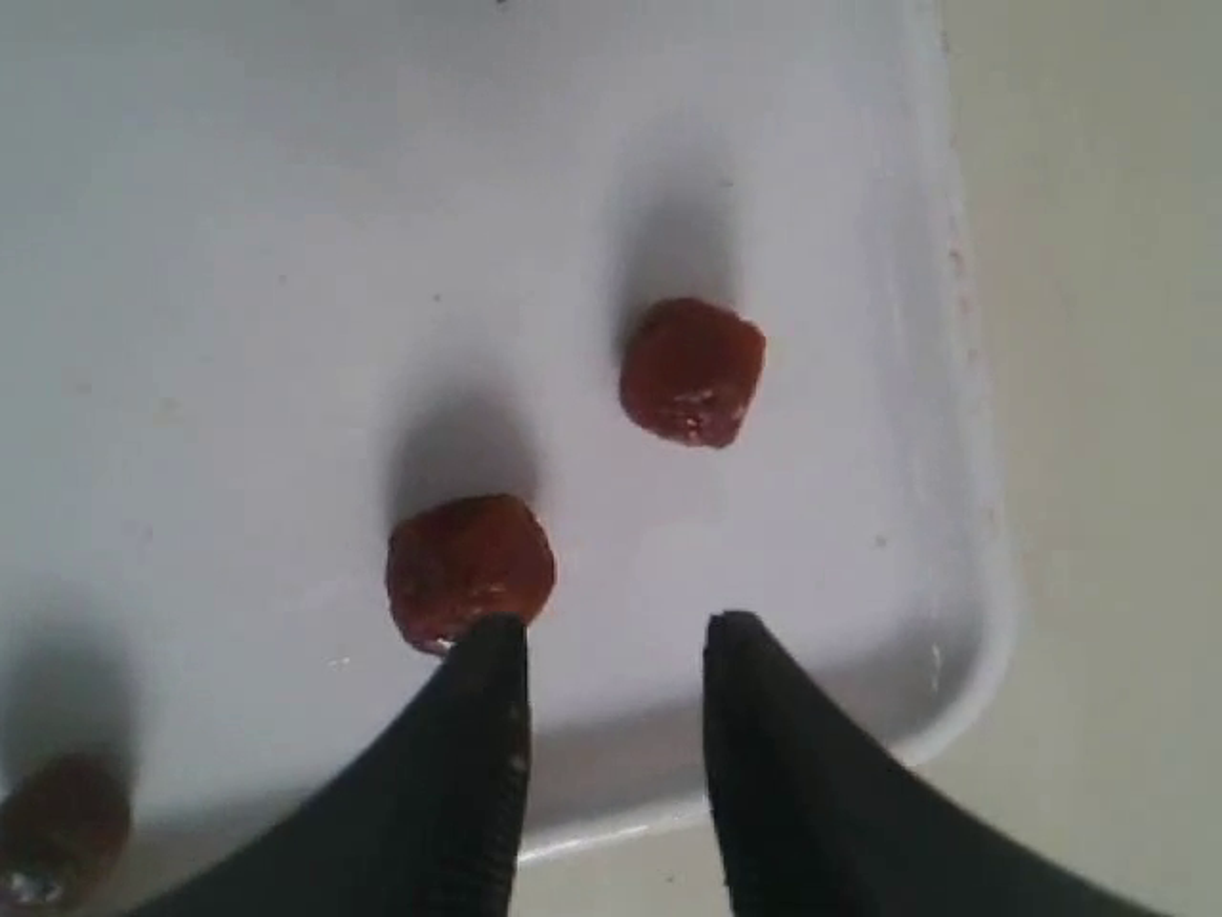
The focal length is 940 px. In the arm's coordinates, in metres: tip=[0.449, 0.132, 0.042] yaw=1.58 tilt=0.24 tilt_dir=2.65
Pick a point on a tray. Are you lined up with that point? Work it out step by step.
Tray: pixel (333, 253)
Going straight down, the gripper lands at: (575, 552)
Offset right in the image ≈ -0.044 m
Offset up in the image ≈ 0.054 m
Image right, in the arm's axes = (cos(yaw), sin(yaw)) = (cos(1.58), sin(1.58)) = (-0.009, 1.000)
Image up, in the arm's axes = (-sin(yaw), cos(yaw)) = (-1.000, -0.009)
Move = offset right × image right + offset up × image up = -0.044 × (-0.009, 1.000) + 0.054 × (-1.000, -0.009) = (-0.054, -0.044) m
New position = tip + move = (0.449, 0.132) + (-0.054, -0.044) = (0.395, 0.088) m
Length of the move = √((-0.054)² + (-0.044)²) = 0.070 m
Lined up (within 0.02 m)? 0.070 ≥ 0.02, so no
